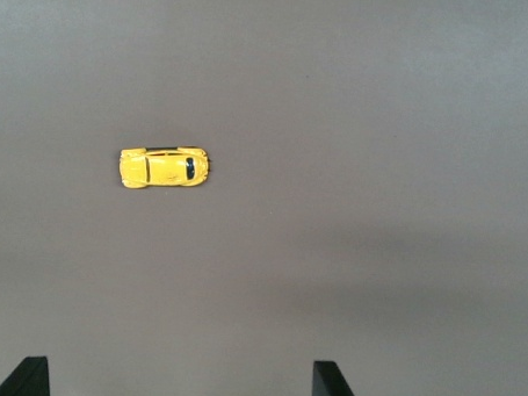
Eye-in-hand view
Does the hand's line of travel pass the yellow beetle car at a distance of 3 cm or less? no
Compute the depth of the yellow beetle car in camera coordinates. 52.1 cm
